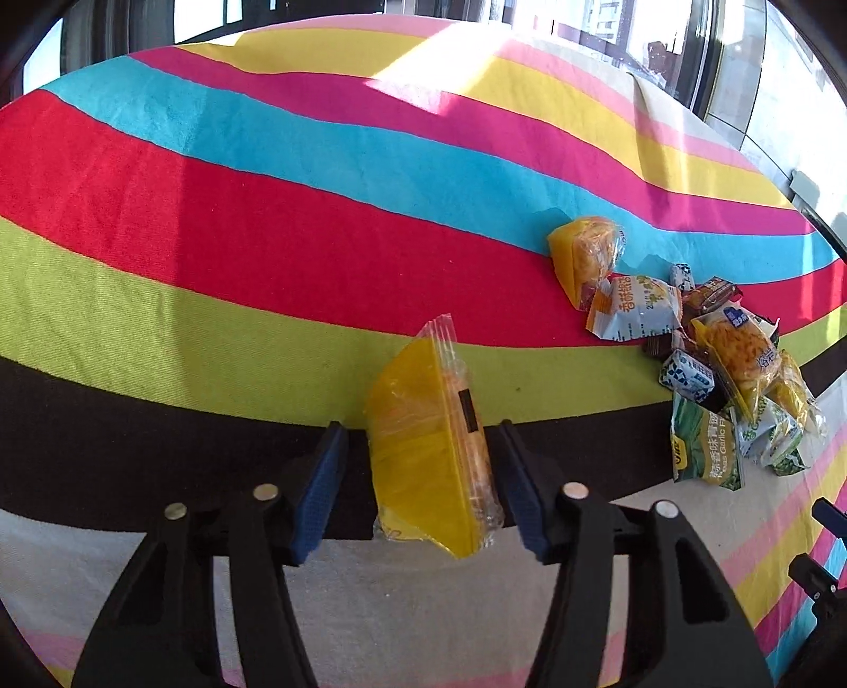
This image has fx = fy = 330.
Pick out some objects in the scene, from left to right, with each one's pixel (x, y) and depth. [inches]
- yellow packaged bread: [431, 471], 3.4 in
- yellow packaged bread: [584, 251], 6.5 in
- brown snack packet: [658, 347], 6.5 in
- blue white wrapped candy: [681, 373], 5.6 in
- blue white wrapped candy: [681, 277], 8.3 in

